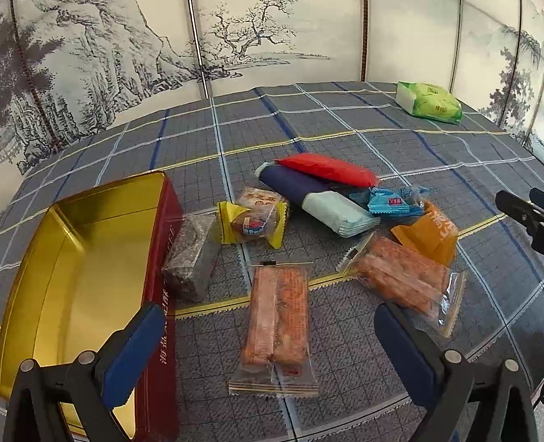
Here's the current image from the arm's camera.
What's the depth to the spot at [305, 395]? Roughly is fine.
Its depth is about 13 cm.
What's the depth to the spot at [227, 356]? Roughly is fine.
Its depth is about 15 cm.
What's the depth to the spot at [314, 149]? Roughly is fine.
Its depth is about 33 cm.
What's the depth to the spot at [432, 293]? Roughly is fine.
Its depth is about 15 cm.
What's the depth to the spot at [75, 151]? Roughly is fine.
Its depth is about 44 cm.
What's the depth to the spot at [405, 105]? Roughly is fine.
Its depth is about 43 cm.
